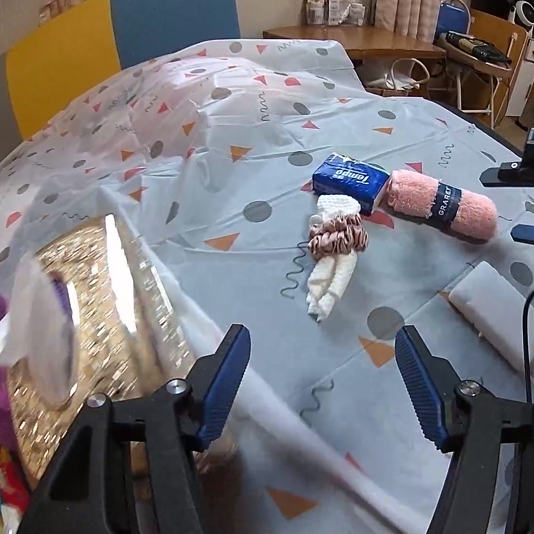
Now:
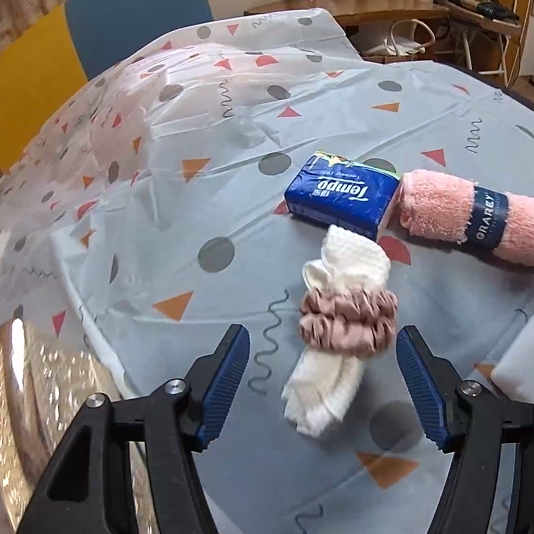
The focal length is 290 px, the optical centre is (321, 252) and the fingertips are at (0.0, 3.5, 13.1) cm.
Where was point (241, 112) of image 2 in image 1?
[275, 119]
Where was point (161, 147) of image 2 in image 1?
[215, 133]
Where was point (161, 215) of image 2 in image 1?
[212, 182]
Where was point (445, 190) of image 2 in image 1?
[419, 181]
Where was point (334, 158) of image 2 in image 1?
[346, 158]
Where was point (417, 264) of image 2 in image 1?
[398, 229]
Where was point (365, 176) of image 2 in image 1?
[367, 170]
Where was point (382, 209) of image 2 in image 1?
[377, 191]
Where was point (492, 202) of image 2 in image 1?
[449, 192]
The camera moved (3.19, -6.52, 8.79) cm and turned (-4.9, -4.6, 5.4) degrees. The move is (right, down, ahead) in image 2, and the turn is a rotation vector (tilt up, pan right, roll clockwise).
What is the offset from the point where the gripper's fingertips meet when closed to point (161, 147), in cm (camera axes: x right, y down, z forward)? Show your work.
Match in image 1: (215, 133)
Lens distortion: too large to triangulate
Estimated depth ≈ 23.5 cm
Right of the camera ≈ -15.4 cm
Down from the camera ≈ -10.1 cm
Offset = (right, down, depth) - fingertips = (-15.4, -10.1, 23.5) - (0.0, 3.5, 13.1) = (-15.4, -13.6, 10.4) cm
If I closed now, would that point be between the fingertips? no
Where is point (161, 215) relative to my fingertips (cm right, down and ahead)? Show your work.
Match in image 1: (212, 182)
Lens distortion: too large to triangulate
Estimated depth ≈ 22.6 cm
Right of the camera ≈ -14.1 cm
Down from the camera ≈ -3.3 cm
Offset = (right, down, depth) - fingertips = (-14.1, -3.3, 22.6) - (0.0, 3.5, 13.1) = (-14.1, -6.8, 9.5) cm
If I closed now, would that point be between the fingertips? no
